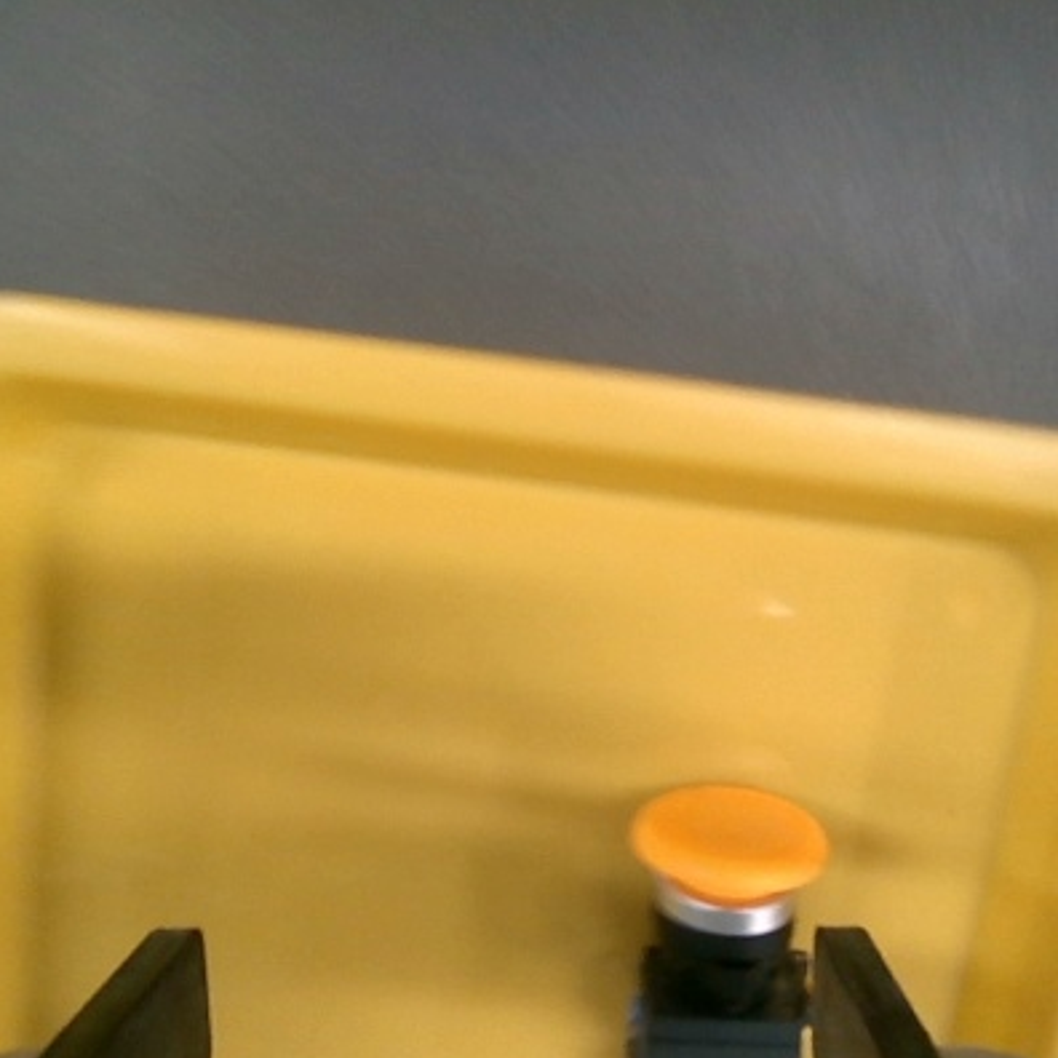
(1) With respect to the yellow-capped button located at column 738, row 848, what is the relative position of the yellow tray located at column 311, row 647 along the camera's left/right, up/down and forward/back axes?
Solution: 8.8 cm left, then 3.7 cm up, then 2.9 cm forward
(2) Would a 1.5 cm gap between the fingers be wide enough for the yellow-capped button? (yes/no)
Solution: No
